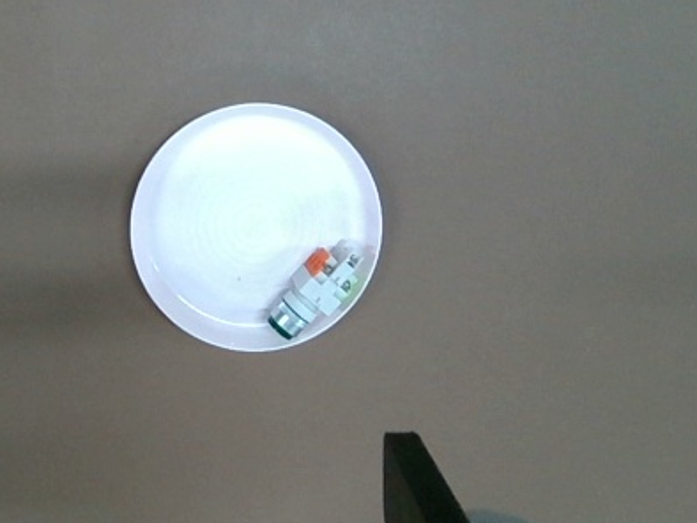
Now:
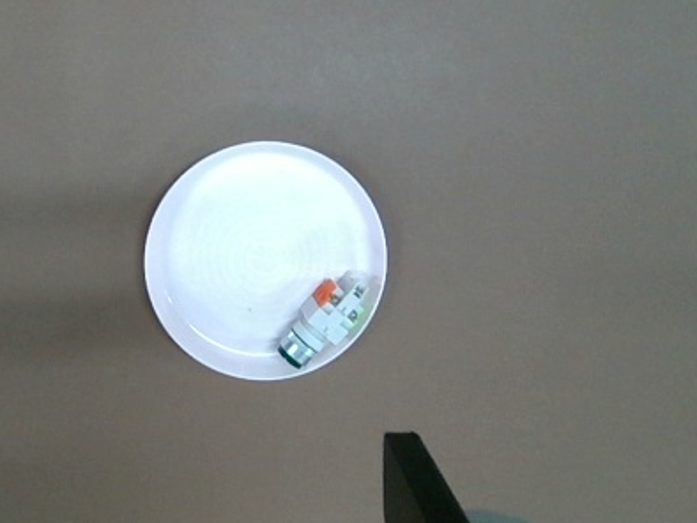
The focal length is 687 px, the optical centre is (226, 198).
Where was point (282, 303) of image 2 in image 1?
[273, 272]
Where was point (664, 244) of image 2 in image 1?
[665, 217]
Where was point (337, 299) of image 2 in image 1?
[330, 268]
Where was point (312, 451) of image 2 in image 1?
[301, 425]
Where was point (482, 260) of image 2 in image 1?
[480, 231]
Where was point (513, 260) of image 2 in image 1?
[512, 231]
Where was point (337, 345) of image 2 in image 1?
[329, 316]
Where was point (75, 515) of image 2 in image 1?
[56, 489]
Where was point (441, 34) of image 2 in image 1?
out of view
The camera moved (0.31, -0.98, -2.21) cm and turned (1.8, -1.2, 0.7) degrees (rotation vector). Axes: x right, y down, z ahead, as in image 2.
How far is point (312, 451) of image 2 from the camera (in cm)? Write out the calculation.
Match in image 1: (301, 425)
Lens distortion: small
With the camera's turn undone = (301, 425) rotated by (-1.8, 1.2, -0.7) degrees = (319, 449)
Disparity in x = 319 - 312 = 7 px, too small to triangulate
Depth by eye ≈ 55.5 cm
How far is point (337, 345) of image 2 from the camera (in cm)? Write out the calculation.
Match in image 1: (329, 316)
Lens distortion: small
With the camera's turn undone = (329, 316) rotated by (-1.8, 1.2, -0.7) degrees = (346, 337)
Disparity in x = 346 - 337 = 9 px, too small to triangulate
Depth by eye ≈ 52.4 cm
